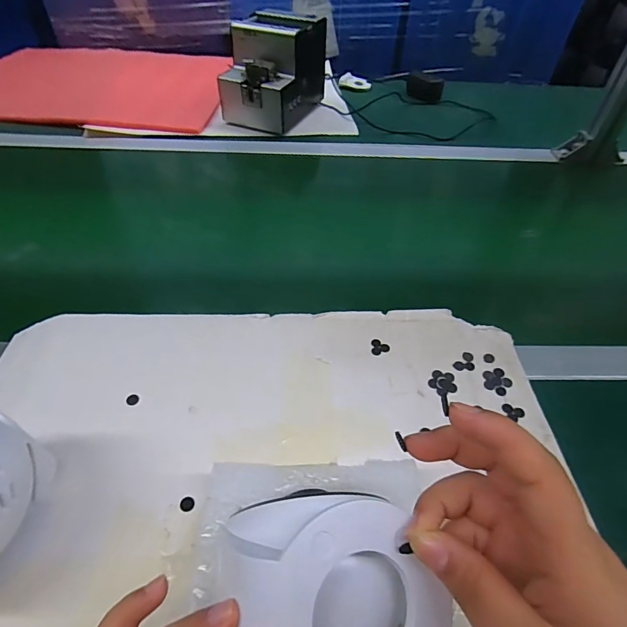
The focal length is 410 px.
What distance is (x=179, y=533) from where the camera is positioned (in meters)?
0.29

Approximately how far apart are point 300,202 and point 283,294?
1.091ft

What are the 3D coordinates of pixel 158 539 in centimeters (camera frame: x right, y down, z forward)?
(-10.9, 15.8, 28.5)

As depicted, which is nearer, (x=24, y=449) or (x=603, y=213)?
(x=24, y=449)

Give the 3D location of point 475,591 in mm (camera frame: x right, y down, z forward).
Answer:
(61, 105, 153)

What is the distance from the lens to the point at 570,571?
5.33 inches

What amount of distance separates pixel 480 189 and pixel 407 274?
0.34 meters

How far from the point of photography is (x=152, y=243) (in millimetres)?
1398

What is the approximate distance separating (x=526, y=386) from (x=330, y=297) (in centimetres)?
109.6

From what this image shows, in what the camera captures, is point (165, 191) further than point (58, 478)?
Yes

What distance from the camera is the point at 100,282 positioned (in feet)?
4.47

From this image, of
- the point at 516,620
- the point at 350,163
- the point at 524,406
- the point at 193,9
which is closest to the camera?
the point at 516,620

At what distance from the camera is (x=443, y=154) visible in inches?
29.16

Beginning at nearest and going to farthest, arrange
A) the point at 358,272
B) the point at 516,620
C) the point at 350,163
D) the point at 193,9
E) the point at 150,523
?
the point at 516,620
the point at 150,523
the point at 193,9
the point at 350,163
the point at 358,272

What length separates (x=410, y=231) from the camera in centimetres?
127.1

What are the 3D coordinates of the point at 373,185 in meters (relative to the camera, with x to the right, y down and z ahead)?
(0.187, -0.398, 1.264)

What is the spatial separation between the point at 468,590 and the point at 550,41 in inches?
48.83

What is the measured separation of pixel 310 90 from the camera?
76.8cm

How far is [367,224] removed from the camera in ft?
4.34

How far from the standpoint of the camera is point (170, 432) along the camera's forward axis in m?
0.34

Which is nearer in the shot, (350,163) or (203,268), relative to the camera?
(350,163)

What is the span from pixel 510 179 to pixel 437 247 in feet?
0.93

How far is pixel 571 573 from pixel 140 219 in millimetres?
1432
